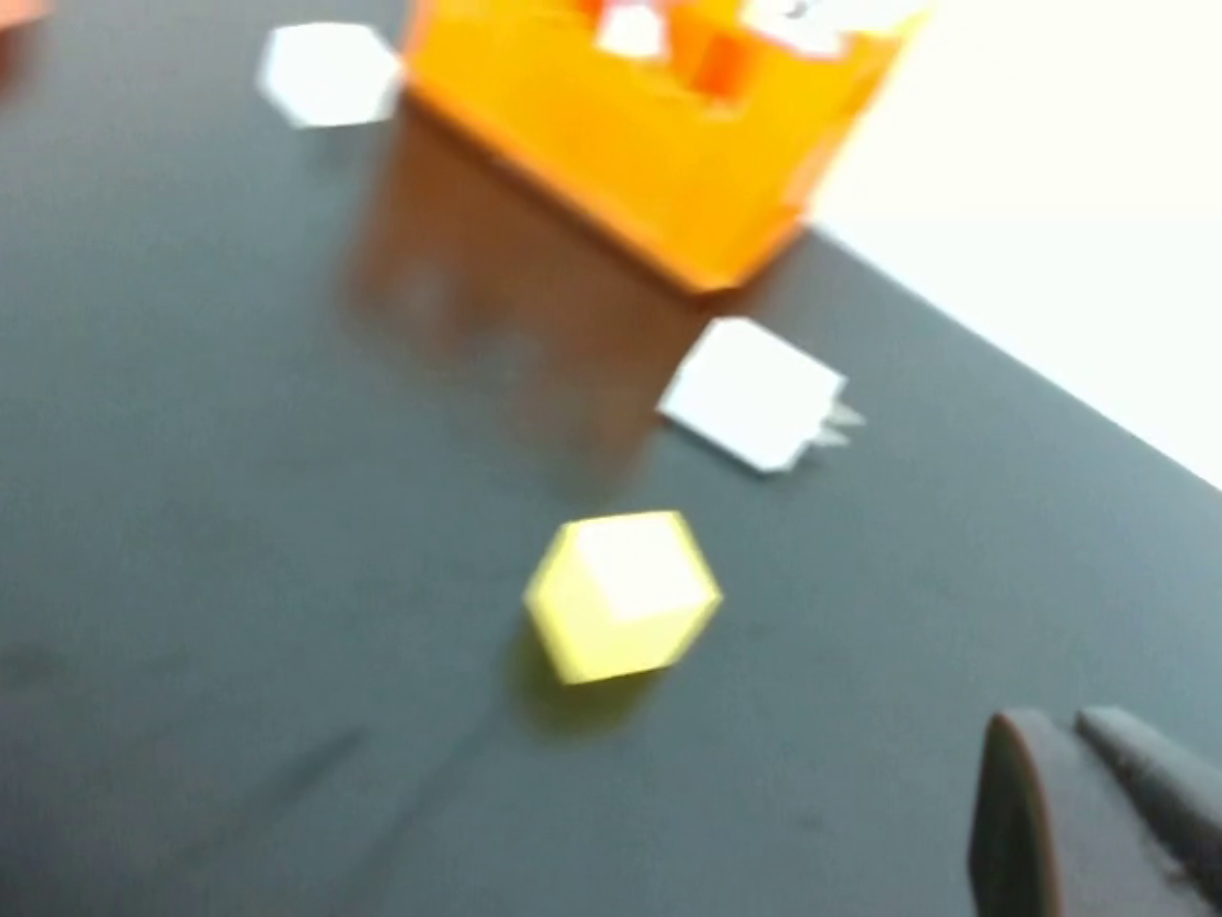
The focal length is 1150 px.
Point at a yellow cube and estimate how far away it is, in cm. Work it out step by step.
Pixel: (621, 593)
Opposite edges: (608, 519), (637, 671)
Size in the image = √((637 - 608)² + (671 - 519)²) = 155 px
Real size ≈ 4.9 cm
Distance from the camera = focal length × real size / size in the image = 1150 × 4.9 / 155 = 36.4 cm
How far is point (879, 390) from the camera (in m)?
0.536
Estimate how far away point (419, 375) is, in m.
0.422
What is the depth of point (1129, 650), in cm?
47.4
